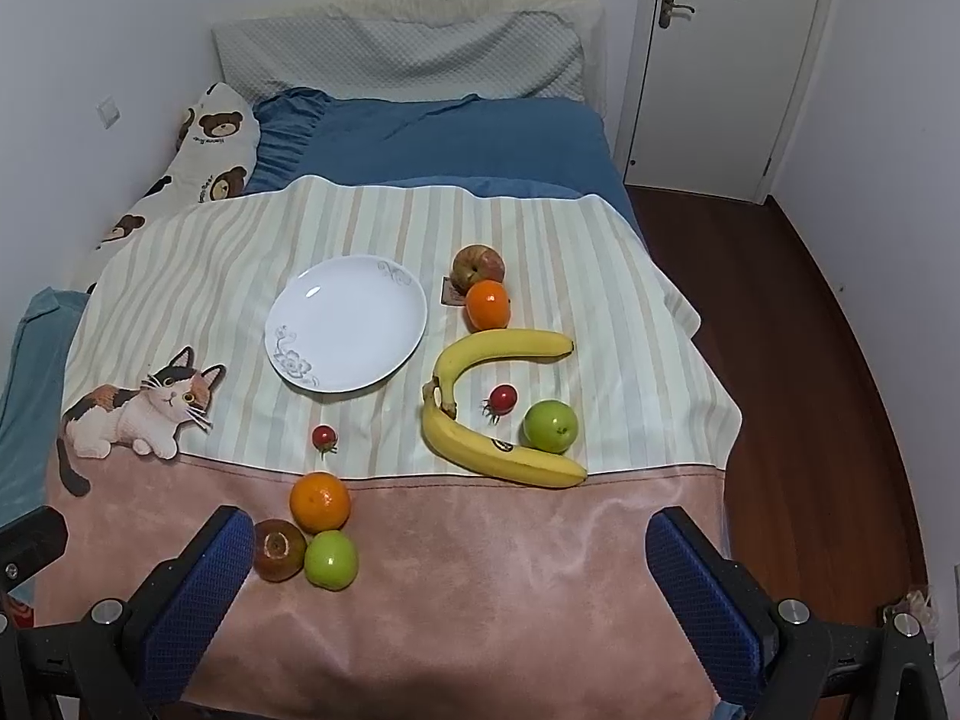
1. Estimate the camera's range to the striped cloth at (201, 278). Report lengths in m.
It's 0.626 metres away.
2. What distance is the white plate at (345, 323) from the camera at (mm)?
About 596 millimetres.
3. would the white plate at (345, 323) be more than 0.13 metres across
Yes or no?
yes
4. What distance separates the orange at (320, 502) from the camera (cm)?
Roughly 45.1 centimetres from the viewpoint.
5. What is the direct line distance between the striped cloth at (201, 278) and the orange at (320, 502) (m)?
Around 0.409 metres.
